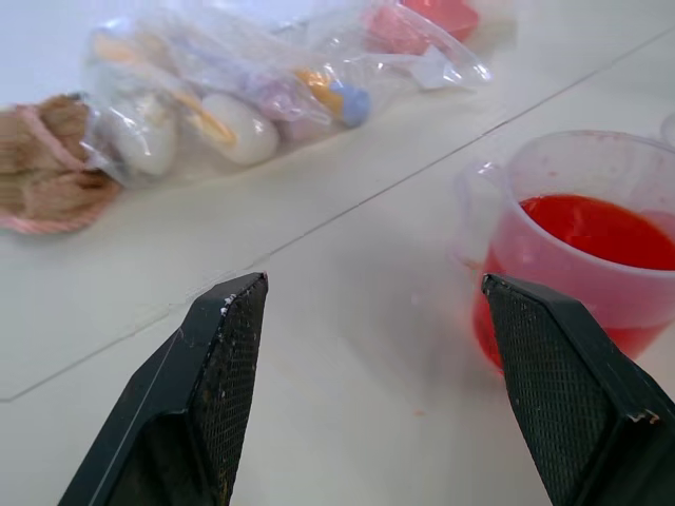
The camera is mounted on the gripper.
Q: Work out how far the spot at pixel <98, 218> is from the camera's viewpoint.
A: Estimated at 348 mm.
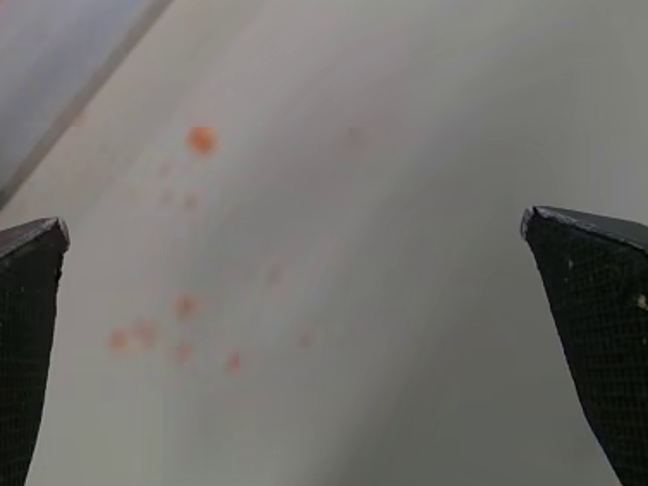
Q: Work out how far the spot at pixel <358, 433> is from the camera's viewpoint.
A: Estimated at 153 mm.
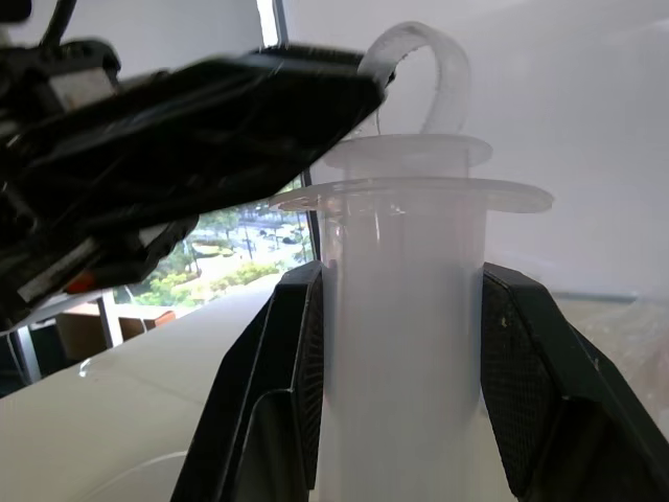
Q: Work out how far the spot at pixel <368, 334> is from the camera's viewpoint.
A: Estimated at 87 mm.
